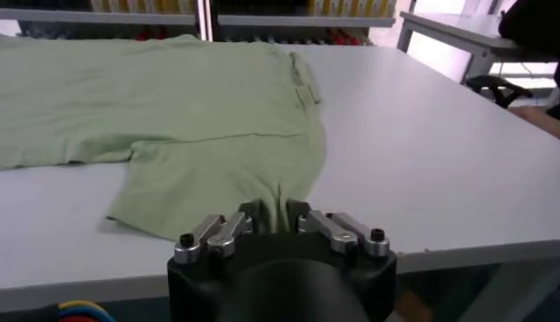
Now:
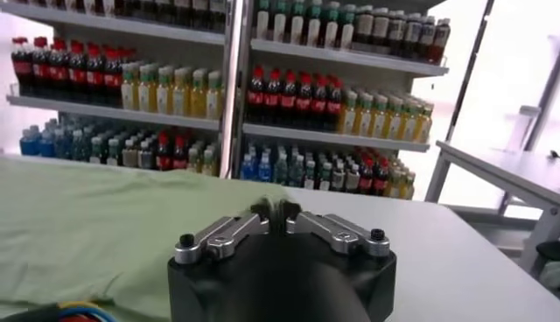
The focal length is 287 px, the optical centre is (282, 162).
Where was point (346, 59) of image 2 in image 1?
out of view
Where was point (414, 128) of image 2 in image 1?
[380, 3]
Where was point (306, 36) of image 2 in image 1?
out of view
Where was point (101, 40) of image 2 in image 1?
out of view
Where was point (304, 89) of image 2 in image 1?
out of view
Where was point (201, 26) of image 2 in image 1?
out of view
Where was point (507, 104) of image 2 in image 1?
out of view
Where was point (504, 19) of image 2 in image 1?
out of view
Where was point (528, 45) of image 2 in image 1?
out of view
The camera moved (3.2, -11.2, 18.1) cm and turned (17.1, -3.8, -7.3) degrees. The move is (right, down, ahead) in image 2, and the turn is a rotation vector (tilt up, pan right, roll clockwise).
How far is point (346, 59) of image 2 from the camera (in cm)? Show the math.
In image 1: out of view, so can't triangulate
Depth ~ 122.2 cm
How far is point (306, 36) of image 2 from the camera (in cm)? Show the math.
In image 1: out of view, so can't triangulate
Depth ~ 124.1 cm
